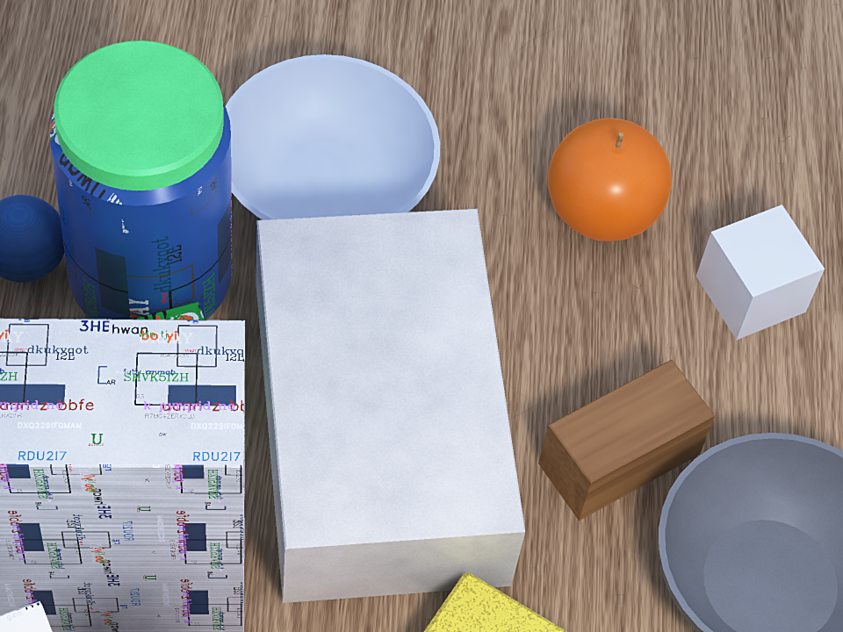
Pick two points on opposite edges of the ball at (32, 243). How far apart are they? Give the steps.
Actual size: about 4.1 cm
Endpoints: (32, 196), (32, 281)
Size in the image = 281 - 196 = 85 px
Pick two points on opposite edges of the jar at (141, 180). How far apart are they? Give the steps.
Actual size: about 7.8 cm
Endpoints: (55, 180), (230, 180)
Size in the image = 230 - 55 = 175 px
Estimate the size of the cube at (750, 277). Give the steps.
Actual size: about 5.6 cm
Endpoints: (712, 301), (806, 242)
Size in the image = sqrt((806 - 712)^2 + (301 - 242)^2) = 111 px
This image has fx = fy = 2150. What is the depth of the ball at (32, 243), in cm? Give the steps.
Distance = focal length * actual size / size in the image = 2150 * 4.1 / 85 = 103.7 cm
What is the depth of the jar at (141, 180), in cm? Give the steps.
Distance = focal length * actual size / size in the image = 2150 * 7.8 / 175 = 95.8 cm
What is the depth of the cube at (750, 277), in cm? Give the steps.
Distance = focal length * actual size / size in the image = 2150 * 5.6 / 111 = 108.5 cm
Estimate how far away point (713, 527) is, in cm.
100.3
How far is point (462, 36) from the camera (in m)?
1.15
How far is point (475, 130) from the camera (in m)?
1.12
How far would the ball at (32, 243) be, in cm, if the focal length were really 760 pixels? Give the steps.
Distance = focal length * actual size / size in the image = 760 * 4.1 / 85 = 36.7 cm
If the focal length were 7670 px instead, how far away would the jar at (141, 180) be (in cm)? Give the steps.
Distance = focal length * actual size / size in the image = 7670 * 7.8 / 175 = 341.9 cm
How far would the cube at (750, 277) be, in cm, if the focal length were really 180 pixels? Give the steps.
Distance = focal length * actual size / size in the image = 180 * 5.6 / 111 = 9.1 cm
